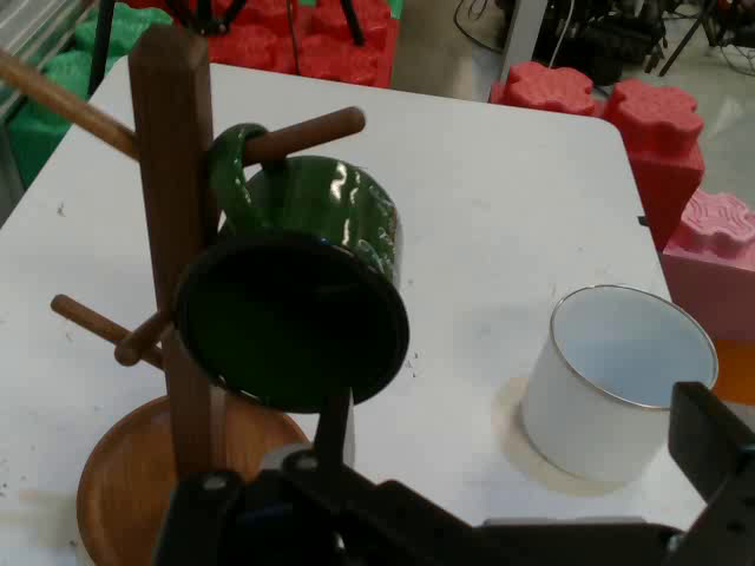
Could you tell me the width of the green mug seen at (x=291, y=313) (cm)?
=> Approximately 7.0 cm.
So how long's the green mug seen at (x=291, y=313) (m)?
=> Approximately 0.102 m.
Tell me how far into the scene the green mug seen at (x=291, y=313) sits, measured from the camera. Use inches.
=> Approximately 12.2 in.
